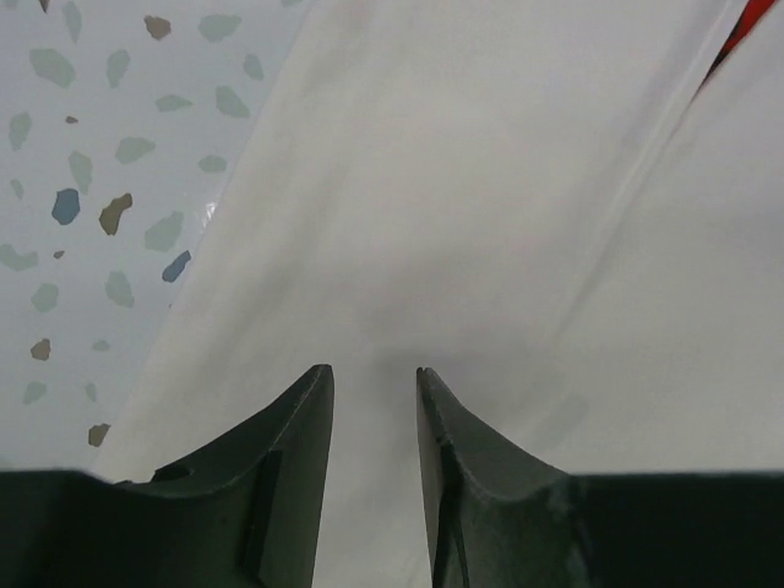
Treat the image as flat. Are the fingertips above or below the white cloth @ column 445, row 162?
below

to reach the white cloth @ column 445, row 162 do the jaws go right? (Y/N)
Y

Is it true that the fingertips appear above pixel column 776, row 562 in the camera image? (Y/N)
Y

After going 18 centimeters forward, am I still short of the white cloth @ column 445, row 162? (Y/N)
N

